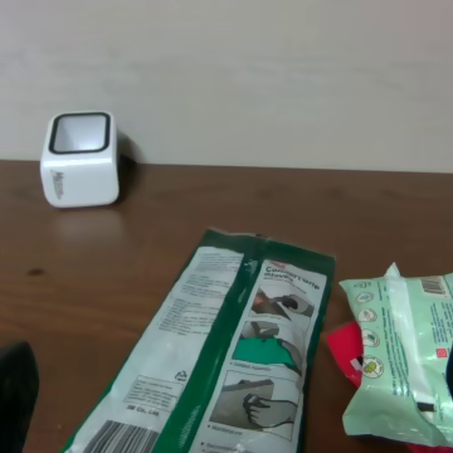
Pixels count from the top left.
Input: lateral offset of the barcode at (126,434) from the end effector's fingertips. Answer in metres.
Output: left by 0.065
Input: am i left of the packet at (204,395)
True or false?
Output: false
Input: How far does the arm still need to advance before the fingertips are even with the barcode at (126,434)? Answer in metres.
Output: 0.095
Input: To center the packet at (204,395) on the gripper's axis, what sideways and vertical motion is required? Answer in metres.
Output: left by 0.020, then down by 0.137
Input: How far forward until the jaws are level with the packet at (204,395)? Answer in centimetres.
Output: 12.0
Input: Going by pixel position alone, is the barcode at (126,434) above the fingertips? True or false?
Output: false
